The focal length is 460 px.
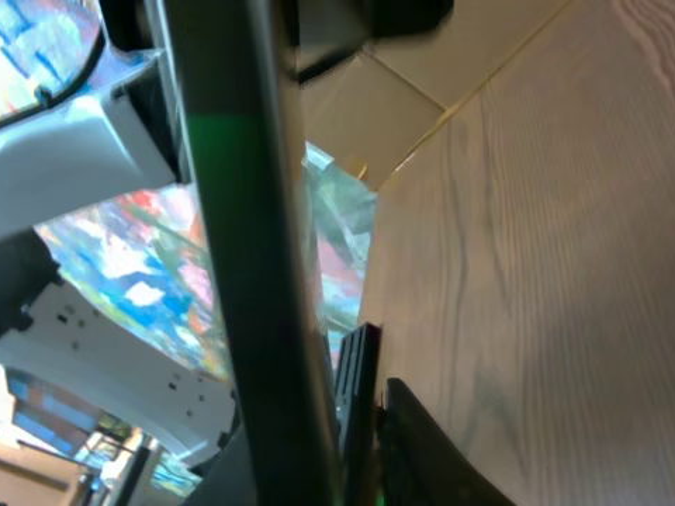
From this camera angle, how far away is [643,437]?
0.896 ft

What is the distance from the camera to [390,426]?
0.082 metres

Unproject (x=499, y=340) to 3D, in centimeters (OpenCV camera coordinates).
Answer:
(14.4, 7.8, 41.2)

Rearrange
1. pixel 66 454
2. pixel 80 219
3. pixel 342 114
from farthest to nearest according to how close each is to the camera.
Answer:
pixel 66 454, pixel 80 219, pixel 342 114

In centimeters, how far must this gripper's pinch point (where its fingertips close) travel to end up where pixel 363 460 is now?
42.7

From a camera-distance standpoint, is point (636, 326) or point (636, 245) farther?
point (636, 245)

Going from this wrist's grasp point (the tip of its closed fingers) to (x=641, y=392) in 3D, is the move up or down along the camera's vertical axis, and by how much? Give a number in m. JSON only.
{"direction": "down", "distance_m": 0.052}

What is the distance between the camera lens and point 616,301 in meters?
0.332

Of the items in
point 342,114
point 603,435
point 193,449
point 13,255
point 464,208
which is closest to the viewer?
point 603,435

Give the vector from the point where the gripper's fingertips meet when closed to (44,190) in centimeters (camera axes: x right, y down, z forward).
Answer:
(-15.9, -6.9, 15.0)

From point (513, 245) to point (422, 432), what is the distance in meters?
0.424

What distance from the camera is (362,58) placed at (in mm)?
724

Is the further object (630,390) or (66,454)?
(66,454)

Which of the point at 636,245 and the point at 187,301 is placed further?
the point at 187,301

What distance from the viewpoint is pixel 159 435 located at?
14.96 inches

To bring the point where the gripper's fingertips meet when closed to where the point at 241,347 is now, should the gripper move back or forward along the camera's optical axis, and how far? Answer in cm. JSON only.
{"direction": "back", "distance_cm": 4.3}

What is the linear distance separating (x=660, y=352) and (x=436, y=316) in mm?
242

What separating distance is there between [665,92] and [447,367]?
30.6 cm

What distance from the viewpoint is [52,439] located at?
214.9 cm

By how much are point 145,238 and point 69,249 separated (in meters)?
0.280

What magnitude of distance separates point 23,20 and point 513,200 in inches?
34.81

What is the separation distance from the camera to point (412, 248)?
643 millimetres

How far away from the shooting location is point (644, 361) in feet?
0.964

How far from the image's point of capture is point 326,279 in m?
1.145

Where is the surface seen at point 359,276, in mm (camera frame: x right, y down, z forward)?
(52, 56, 1113)

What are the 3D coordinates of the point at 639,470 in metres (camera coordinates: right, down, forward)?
(0.172, 0.124, 0.267)

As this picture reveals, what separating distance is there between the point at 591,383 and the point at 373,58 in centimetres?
57.6
